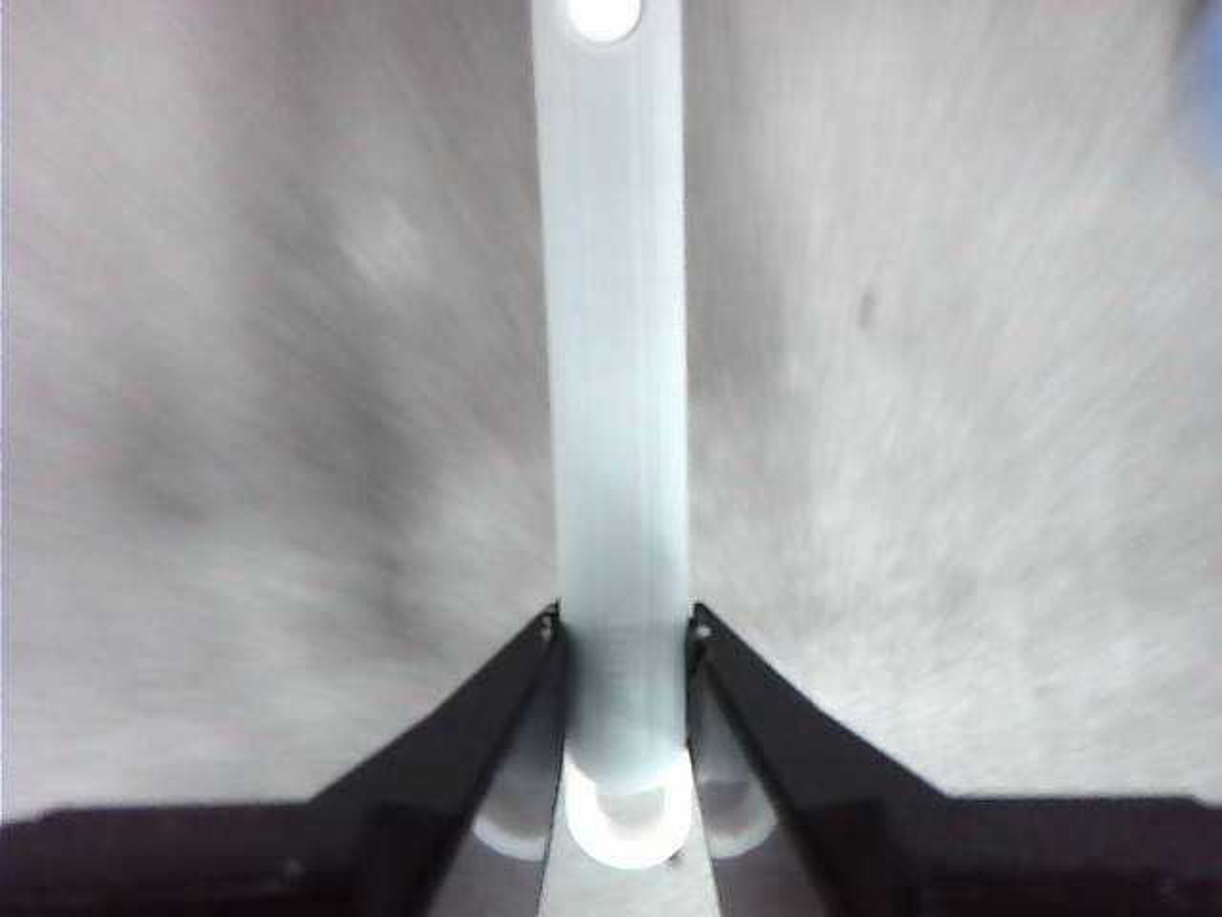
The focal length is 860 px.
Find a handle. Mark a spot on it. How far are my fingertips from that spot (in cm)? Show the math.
Where the fingertips would meet: pixel (625, 634), depth ≈ 13.3 cm
Handle: pixel (611, 383), depth ≈ 11.0 cm
Forward = object depth − fingertip depth = 11.0 − 13.3 = -2.3 cm
Right of the fingertips ≈ -0.2 cm
Down from the fingertips ≈ -3.7 cm
Total distance = √(forward² + right² + down²) = √((-2.3)² + (-0.2)² + (-3.7)²) = 4.4 cm
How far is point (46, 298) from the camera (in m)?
0.181
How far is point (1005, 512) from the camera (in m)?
0.193
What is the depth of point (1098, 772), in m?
0.196
